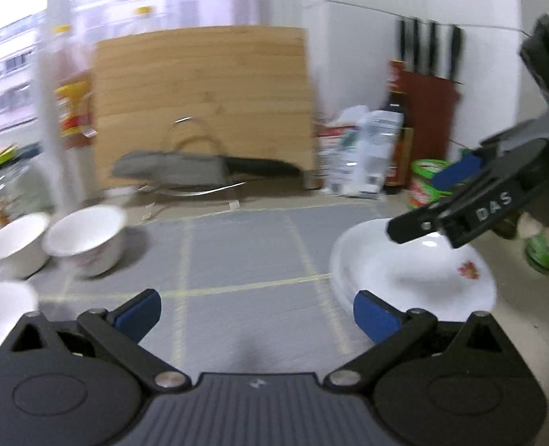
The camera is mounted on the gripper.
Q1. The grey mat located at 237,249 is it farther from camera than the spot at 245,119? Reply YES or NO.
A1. NO

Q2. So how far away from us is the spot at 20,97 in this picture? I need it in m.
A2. 0.470 m

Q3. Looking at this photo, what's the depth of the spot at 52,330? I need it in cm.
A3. 6.9 cm

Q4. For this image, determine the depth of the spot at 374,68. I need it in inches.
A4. 20.0 in

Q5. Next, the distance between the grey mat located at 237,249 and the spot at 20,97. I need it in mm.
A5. 665 mm

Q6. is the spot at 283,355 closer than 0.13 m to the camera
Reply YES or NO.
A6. NO

